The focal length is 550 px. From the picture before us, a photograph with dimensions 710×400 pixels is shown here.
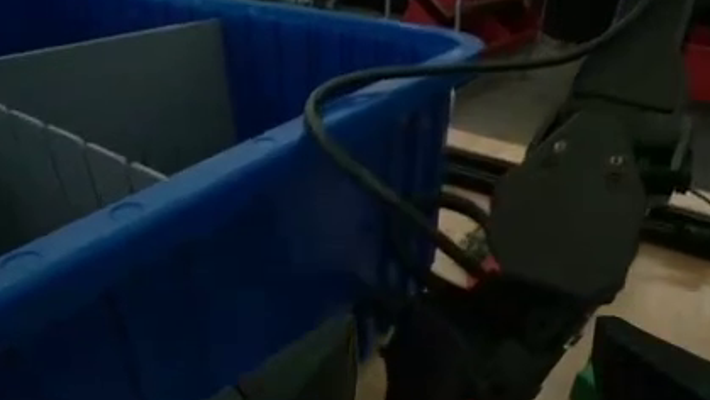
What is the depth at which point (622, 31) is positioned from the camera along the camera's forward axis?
0.290 m

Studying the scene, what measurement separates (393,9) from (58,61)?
3047mm

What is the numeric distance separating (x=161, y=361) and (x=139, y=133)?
0.296 metres

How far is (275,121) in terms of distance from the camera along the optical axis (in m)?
0.513

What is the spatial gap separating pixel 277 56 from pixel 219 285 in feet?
0.988

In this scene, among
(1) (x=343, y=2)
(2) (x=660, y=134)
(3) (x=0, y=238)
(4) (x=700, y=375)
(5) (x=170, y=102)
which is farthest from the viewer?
(1) (x=343, y=2)

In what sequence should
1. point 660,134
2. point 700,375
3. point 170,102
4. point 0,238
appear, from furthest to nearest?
1. point 170,102
2. point 0,238
3. point 660,134
4. point 700,375

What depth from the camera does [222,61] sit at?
1.670 feet

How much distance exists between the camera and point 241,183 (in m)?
0.202

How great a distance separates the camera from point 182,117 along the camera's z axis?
1.619 ft

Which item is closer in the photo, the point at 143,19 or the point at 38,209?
the point at 38,209

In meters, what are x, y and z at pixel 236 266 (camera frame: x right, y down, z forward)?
(-0.048, 0.028, 0.231)

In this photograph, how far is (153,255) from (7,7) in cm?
58.2

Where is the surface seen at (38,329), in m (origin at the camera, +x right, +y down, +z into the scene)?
(-0.081, 0.034, 0.151)

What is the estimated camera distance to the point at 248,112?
52.6 centimetres

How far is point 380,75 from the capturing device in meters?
0.288

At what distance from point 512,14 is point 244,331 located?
3.527 meters

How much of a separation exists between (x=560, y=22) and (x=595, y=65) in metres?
3.903

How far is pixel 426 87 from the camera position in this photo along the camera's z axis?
1.010 ft

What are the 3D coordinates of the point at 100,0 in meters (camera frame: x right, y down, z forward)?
(-0.240, -0.189, 0.578)

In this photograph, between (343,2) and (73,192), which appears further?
(343,2)

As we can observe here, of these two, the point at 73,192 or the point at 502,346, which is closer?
the point at 502,346

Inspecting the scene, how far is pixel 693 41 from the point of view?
2.081 metres
